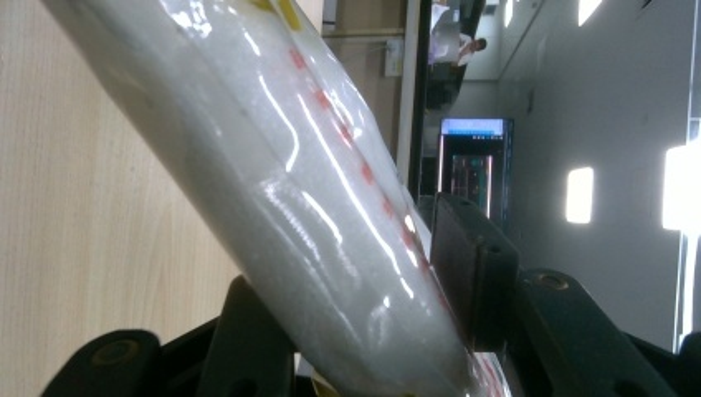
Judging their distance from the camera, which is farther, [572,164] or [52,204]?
[572,164]

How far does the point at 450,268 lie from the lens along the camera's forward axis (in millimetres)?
82

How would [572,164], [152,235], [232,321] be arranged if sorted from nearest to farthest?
1. [232,321]
2. [152,235]
3. [572,164]

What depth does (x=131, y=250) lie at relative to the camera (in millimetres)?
241

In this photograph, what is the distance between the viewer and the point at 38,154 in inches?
6.96

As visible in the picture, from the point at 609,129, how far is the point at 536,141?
0.666 meters

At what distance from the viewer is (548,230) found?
236.8cm

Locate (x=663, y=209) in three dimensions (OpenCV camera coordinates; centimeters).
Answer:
(130.8, 3.9, 148.1)

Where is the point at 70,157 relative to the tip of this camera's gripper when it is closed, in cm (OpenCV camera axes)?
(-16.0, -3.1, 8.0)

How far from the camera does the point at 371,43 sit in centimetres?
129.2

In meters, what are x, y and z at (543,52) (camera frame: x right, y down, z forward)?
(1.251, -0.954, 2.300)

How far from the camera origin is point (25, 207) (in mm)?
174

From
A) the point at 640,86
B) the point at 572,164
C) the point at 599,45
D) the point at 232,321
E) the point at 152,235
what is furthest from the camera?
the point at 572,164

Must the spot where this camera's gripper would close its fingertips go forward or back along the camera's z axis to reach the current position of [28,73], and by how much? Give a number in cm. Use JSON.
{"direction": "forward", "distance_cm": 5.7}

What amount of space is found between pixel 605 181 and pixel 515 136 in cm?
89.3

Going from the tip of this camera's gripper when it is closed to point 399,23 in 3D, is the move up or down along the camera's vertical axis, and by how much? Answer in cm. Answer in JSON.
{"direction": "up", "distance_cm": 62.6}

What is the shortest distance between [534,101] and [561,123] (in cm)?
35.4

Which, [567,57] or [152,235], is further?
[567,57]

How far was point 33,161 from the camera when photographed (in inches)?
6.88

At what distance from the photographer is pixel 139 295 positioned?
0.827 feet

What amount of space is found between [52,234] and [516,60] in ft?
9.566

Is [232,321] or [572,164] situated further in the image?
[572,164]

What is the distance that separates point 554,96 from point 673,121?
849 millimetres

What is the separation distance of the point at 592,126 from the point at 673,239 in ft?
2.275

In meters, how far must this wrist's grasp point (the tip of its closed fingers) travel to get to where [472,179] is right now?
1.639

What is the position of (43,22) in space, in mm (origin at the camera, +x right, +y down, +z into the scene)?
(-149, -87, 174)

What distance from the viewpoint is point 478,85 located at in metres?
2.689
